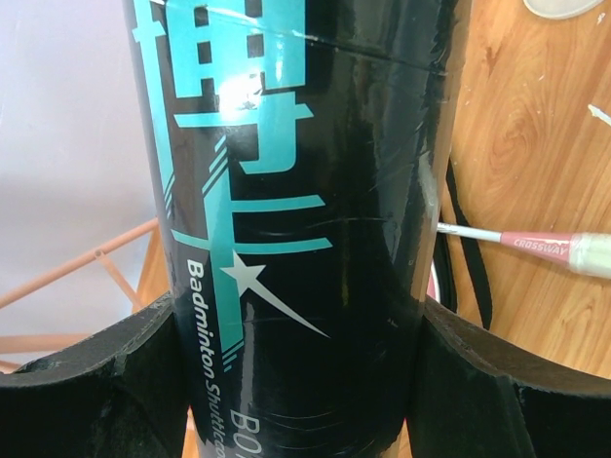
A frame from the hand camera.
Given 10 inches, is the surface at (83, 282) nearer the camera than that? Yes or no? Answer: No
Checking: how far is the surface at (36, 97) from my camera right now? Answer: 22.8 inches
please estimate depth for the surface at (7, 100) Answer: 22.0 inches
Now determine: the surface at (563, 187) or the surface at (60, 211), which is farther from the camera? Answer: The surface at (60, 211)
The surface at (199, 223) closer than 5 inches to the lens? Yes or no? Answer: Yes
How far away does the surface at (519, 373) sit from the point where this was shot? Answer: 2.7 inches
